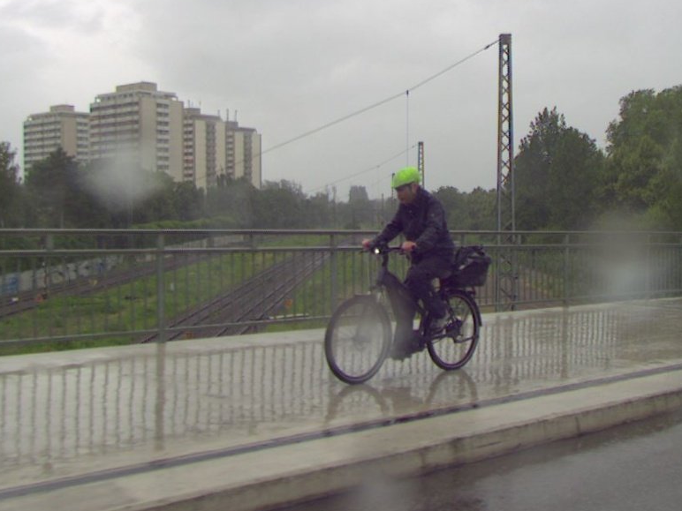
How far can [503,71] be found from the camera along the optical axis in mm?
28663

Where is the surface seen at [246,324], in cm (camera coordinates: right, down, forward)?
(-107, 76, 1015)

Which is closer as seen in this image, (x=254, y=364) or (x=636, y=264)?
(x=254, y=364)

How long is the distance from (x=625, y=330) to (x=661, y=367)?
9.32 ft

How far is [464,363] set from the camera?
8118 mm

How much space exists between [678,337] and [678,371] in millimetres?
2456

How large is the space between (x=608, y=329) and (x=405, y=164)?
4640mm

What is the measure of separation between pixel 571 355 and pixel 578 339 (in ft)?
4.10

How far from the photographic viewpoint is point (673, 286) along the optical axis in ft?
52.7

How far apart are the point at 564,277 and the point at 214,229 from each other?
258 inches

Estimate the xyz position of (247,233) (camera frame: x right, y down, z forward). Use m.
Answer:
(-1.07, -0.25, 10.16)

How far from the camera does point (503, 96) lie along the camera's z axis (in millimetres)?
28717

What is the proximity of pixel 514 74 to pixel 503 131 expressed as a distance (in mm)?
1878

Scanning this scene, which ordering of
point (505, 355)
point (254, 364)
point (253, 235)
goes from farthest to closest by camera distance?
point (253, 235), point (505, 355), point (254, 364)

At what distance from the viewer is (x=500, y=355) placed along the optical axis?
8866 millimetres

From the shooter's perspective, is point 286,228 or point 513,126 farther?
point 513,126

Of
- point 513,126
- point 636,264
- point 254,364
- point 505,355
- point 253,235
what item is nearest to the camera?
point 254,364

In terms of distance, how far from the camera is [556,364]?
835 cm

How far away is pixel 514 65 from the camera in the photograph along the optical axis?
28671mm

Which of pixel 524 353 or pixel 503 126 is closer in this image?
pixel 524 353

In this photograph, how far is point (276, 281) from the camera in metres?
10.4

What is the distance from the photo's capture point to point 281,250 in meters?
10.4

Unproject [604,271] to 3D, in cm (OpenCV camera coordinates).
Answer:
(446, 25, 1475)
